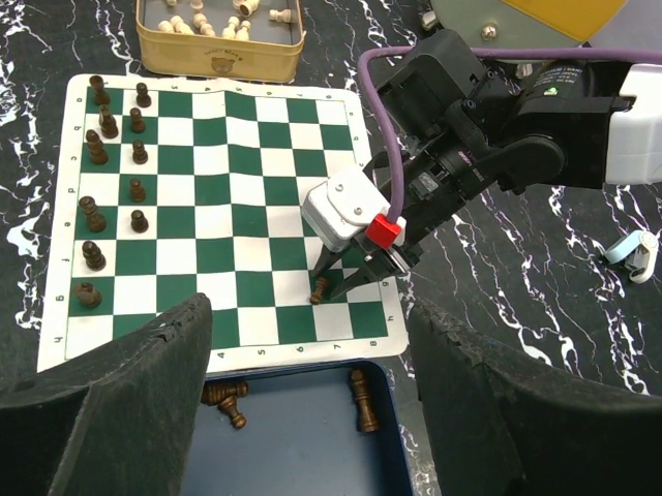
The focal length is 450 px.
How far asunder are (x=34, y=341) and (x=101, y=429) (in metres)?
0.370

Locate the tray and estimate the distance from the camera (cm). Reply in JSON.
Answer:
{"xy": [299, 434], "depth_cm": 39.2}

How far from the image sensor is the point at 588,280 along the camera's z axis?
548 millimetres

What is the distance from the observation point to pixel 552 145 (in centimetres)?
27.9

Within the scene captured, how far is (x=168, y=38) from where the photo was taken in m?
0.471

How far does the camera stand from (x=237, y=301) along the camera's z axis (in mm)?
425

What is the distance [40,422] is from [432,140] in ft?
1.066

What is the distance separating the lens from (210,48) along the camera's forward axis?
48.9 cm

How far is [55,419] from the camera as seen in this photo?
0.192 ft

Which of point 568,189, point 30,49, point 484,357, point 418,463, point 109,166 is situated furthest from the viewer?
point 568,189

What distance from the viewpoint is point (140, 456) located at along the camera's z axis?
8.7 cm

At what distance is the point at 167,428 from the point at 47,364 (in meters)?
0.333

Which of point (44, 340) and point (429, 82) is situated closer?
point (429, 82)

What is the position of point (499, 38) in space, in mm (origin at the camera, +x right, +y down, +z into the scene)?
(226, -282, 608)

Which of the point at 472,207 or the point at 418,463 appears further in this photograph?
the point at 472,207

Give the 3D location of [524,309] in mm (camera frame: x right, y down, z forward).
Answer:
(218, 69, 508)

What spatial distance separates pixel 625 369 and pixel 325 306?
353mm

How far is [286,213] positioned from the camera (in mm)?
477
